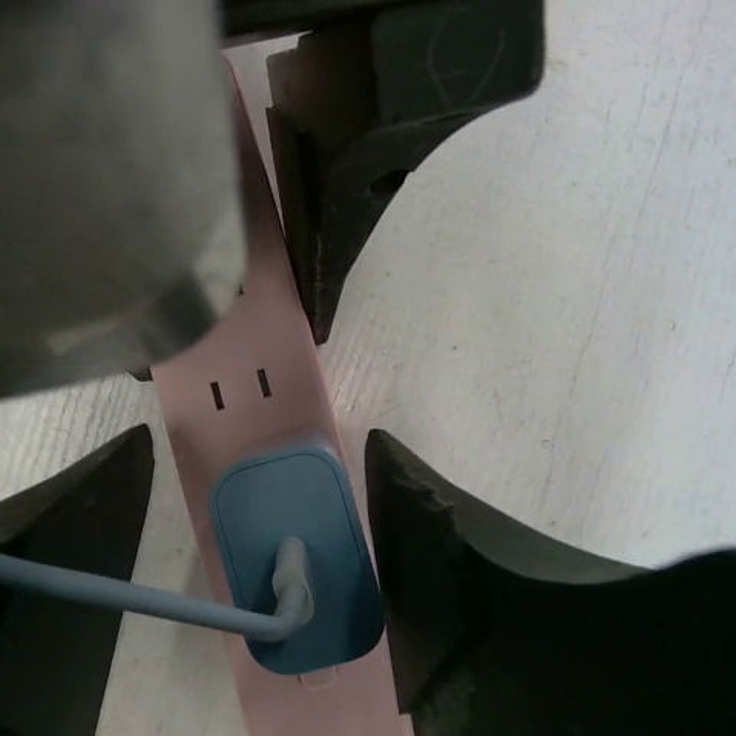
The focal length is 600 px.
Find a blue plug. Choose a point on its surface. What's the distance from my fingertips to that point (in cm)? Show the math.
Where the fingertips would meet: pixel (257, 444), depth ≈ 14.9 cm
Blue plug: pixel (290, 522), depth ≈ 11.6 cm
Ahead = object depth - fingertip depth = 11.6 - 14.9 = -3.3 cm
Right of the fingertips ≈ 0.8 cm
Down from the fingertips ≈ 1.1 cm
Distance = √(ahead² + right² + down²) = √((-3.3)² + 0.8² + 1.1²) = 3.6 cm
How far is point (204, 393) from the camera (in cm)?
15.8
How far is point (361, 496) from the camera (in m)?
0.185
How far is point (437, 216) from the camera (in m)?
0.189
